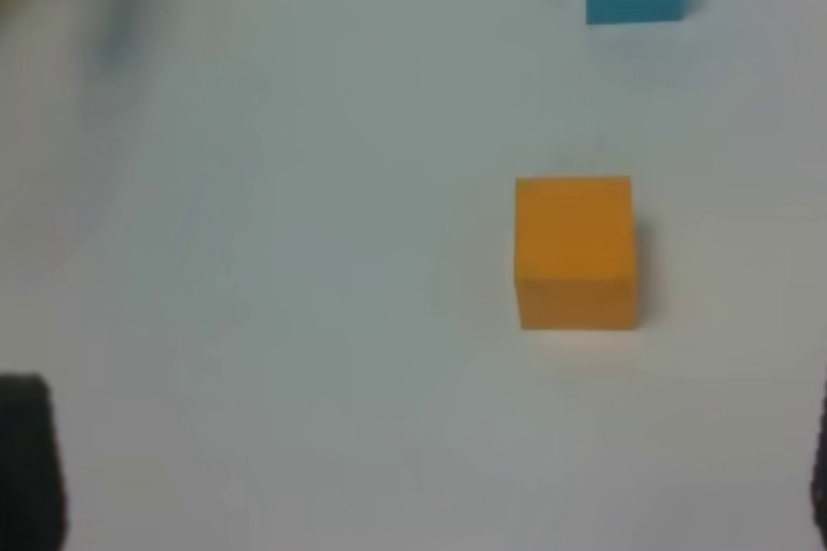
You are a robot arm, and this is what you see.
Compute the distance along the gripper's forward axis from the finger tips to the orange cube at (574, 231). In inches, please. 8.6 inches forward.
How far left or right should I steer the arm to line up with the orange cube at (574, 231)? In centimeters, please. That's 6.5 centimeters right.
